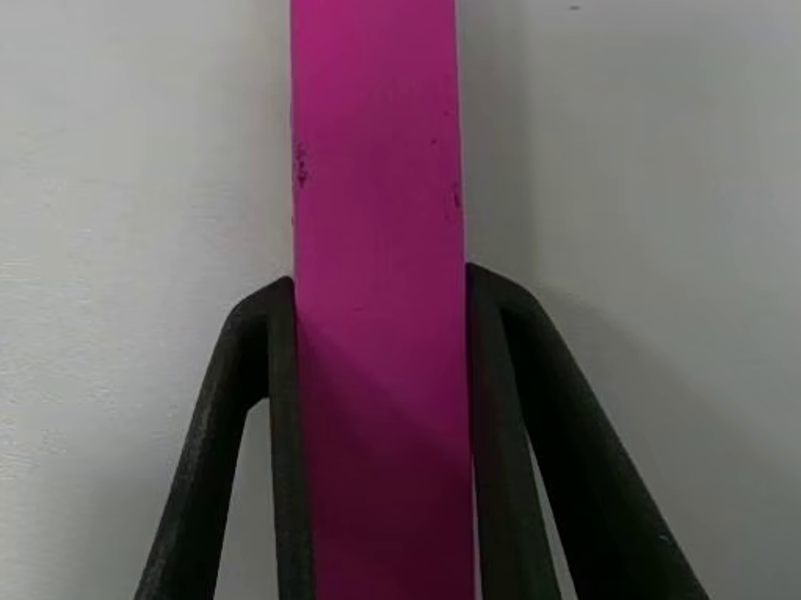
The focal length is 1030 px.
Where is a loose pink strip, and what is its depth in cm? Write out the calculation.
Pixel: (376, 168)
Endpoints: (295, 280), (465, 273)
Span in pixels = √((465 − 295)² + (280 − 273)²) = 170 px
Real span ≈ 1.9 cm
Distance from the camera = focal length × real span ÷ span in pixels = 1030 × 1.9 ÷ 170 = 11.5 cm
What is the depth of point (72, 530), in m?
0.126
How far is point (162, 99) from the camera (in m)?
0.133
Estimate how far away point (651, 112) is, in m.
0.132
